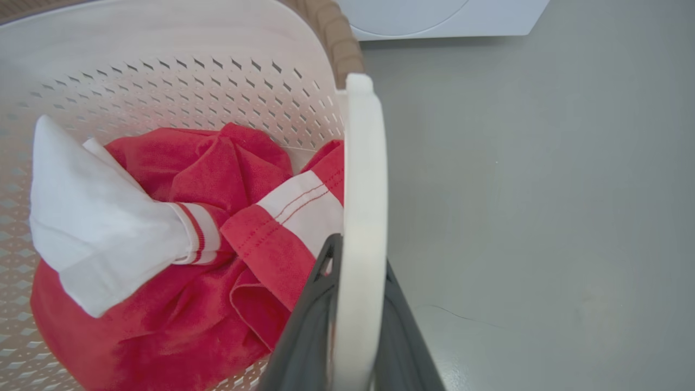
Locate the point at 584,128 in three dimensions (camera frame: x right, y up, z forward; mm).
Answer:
(186, 53, 204)

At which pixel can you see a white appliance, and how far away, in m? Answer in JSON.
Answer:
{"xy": [445, 16], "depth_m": 0.197}

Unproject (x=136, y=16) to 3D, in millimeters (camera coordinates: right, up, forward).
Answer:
(-98, 84, 118)

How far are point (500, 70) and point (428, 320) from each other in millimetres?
213

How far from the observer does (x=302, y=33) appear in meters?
0.11

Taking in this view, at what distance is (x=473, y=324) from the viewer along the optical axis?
203 millimetres

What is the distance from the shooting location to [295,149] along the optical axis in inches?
7.79

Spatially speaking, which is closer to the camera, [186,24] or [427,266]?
[186,24]

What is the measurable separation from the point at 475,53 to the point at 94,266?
29.1 cm

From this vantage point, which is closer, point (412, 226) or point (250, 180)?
point (250, 180)

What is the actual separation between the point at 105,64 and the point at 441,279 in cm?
26.4

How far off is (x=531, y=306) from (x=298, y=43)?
0.23 meters

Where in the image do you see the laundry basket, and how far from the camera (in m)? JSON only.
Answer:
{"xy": [163, 55], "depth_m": 0.140}

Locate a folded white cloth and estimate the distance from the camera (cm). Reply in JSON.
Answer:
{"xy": [93, 228], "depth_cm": 13.0}

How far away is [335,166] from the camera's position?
0.14m

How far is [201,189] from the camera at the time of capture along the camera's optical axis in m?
0.15

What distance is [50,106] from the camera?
6.71 inches

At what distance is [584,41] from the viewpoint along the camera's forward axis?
21.2 cm

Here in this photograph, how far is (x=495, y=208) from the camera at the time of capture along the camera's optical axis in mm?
210
